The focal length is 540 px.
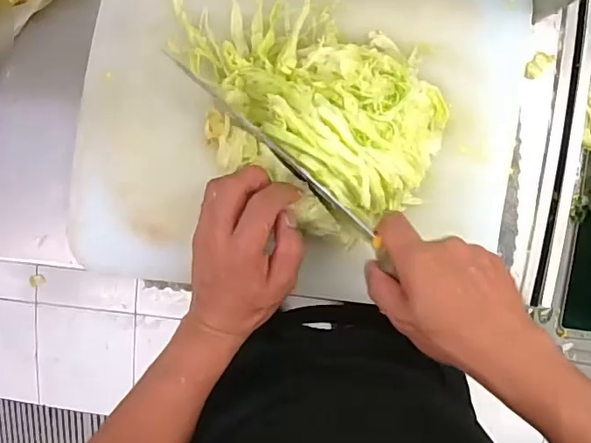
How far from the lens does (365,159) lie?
1.354 ft

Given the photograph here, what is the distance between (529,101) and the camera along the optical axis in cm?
48.5

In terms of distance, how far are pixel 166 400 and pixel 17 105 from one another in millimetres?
334

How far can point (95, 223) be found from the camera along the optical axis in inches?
18.26

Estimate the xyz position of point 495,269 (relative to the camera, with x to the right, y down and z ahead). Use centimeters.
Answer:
(14.0, 3.1, 36.0)

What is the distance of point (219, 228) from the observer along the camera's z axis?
398mm

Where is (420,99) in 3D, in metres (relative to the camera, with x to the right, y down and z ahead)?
(0.103, -0.107, 0.446)

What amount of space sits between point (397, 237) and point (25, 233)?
36.4cm

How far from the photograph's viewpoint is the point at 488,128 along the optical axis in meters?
0.47

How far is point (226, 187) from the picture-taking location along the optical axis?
1.314 feet

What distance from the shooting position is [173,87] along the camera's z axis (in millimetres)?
457

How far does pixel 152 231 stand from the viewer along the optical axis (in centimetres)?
46.3

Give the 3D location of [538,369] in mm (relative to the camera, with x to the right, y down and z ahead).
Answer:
(156, 91, 311)

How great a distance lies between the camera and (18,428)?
1361 millimetres
